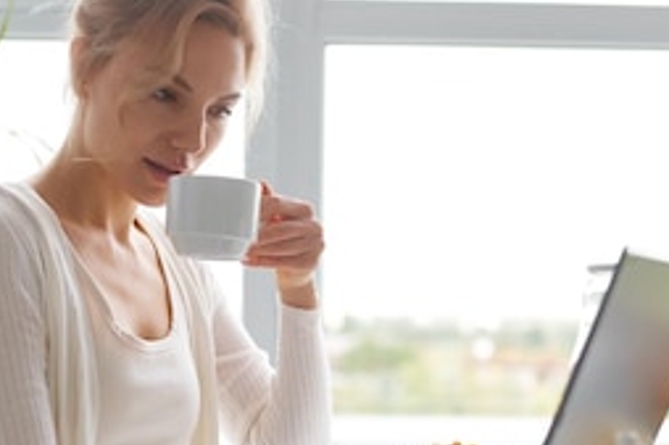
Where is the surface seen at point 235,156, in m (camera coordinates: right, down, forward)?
(-0.19, -0.13, 2.98)

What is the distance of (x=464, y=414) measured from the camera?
304 centimetres

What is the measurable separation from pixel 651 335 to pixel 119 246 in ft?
2.68

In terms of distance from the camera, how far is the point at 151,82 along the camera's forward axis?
1.76 meters

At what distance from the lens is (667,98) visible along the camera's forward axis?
3047 millimetres

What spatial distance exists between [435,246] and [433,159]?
0.17 metres

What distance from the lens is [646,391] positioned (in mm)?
1302

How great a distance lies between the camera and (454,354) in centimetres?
304

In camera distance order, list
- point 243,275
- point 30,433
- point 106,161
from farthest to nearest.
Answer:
1. point 243,275
2. point 106,161
3. point 30,433

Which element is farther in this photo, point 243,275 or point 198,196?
point 243,275

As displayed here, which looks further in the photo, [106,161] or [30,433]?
[106,161]

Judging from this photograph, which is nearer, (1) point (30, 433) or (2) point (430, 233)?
(1) point (30, 433)

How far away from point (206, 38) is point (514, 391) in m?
1.46

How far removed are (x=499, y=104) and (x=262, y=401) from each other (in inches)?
47.2

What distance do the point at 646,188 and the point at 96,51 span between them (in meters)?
1.56

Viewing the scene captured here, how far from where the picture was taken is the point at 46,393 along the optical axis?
1493 millimetres

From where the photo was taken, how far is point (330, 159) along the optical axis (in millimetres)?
3014

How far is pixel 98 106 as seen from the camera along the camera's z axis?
1787mm

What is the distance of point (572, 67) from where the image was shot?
3050 mm

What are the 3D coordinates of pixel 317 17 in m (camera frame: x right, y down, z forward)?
(-0.03, -0.40, 2.99)

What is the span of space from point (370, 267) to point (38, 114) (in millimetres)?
716

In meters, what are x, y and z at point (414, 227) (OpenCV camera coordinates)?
(0.16, 0.01, 3.04)

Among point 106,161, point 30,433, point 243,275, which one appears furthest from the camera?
point 243,275
